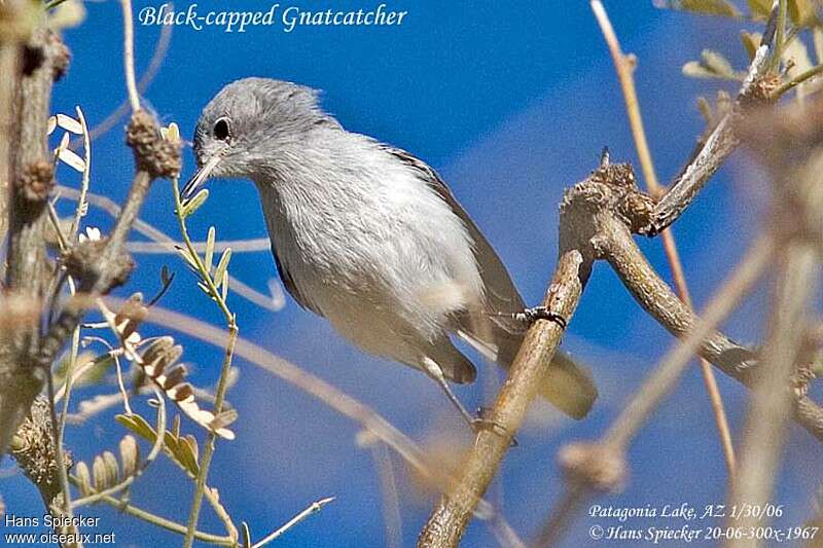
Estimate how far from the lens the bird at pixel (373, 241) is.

26.4 cm.

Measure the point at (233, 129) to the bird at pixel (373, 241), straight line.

4.5 cm.

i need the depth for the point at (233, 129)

29.2 cm.

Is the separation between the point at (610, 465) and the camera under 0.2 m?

Yep.

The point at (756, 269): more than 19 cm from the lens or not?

Nope.

